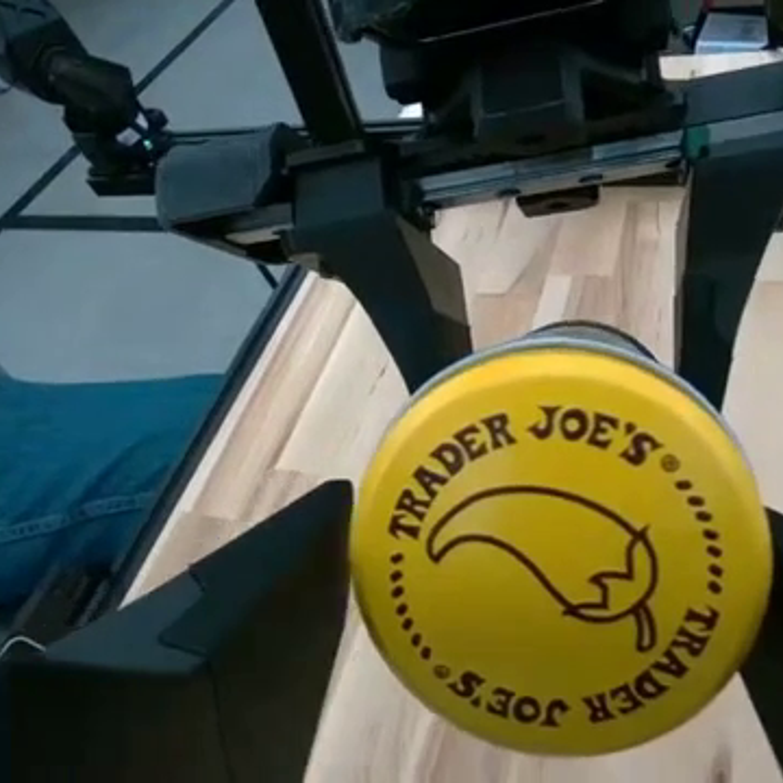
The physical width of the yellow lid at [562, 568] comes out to 4.8 cm.
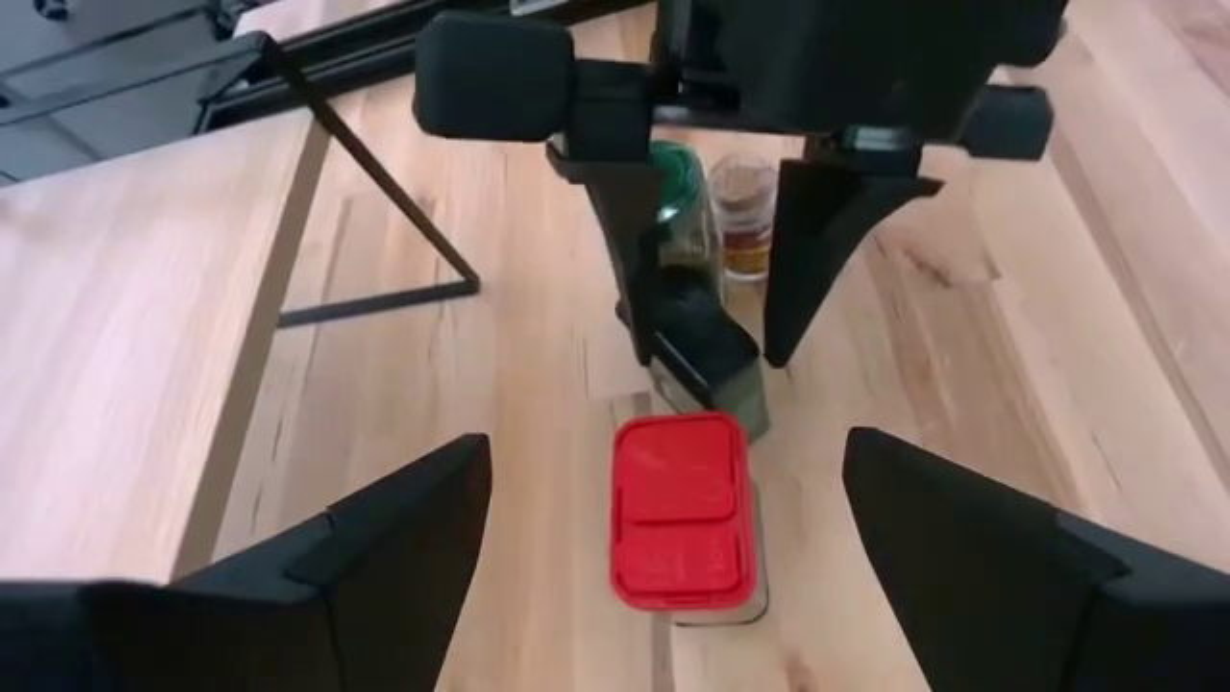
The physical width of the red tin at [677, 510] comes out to 4.9 cm.
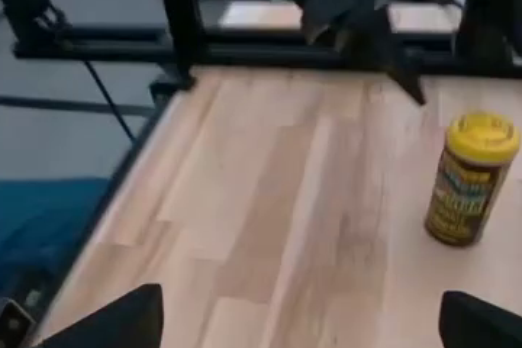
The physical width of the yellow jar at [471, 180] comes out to 4.8 cm.
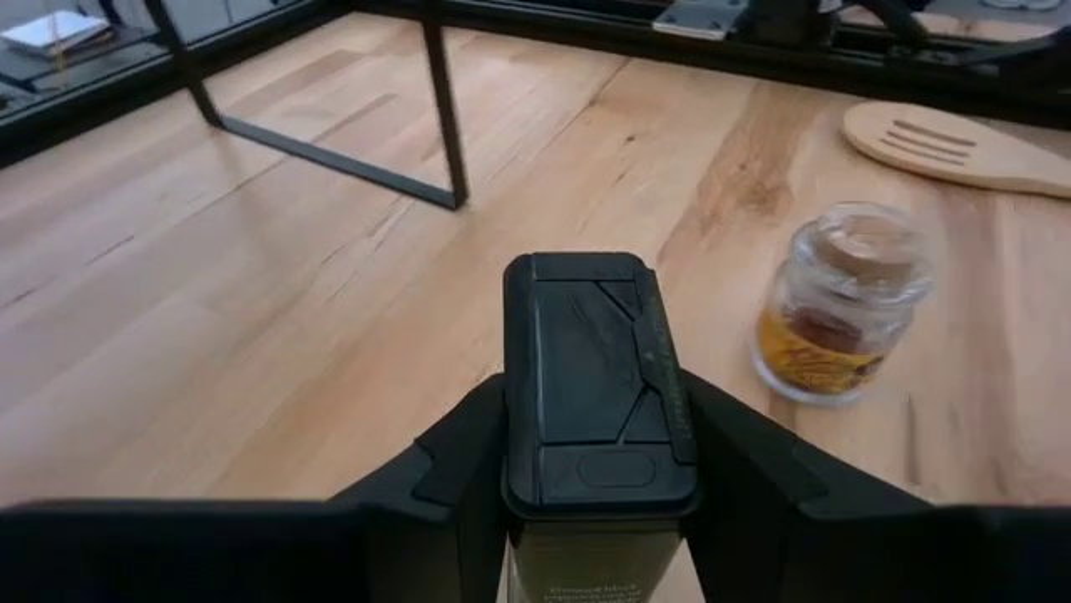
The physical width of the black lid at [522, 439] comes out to 2.9 cm.
